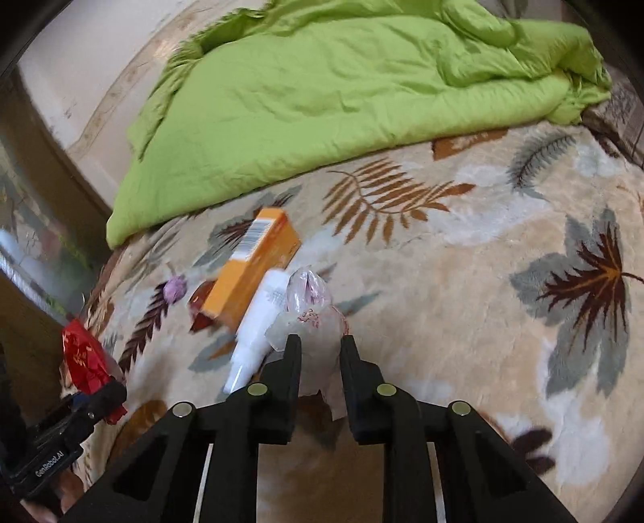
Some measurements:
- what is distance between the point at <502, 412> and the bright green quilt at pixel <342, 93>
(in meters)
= 0.413
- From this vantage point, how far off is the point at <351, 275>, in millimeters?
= 190
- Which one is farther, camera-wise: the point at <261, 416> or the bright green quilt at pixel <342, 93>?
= bright green quilt at pixel <342, 93>
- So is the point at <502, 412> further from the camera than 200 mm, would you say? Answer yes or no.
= No
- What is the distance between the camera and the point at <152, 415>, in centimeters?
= 17.4
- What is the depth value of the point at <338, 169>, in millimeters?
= 303
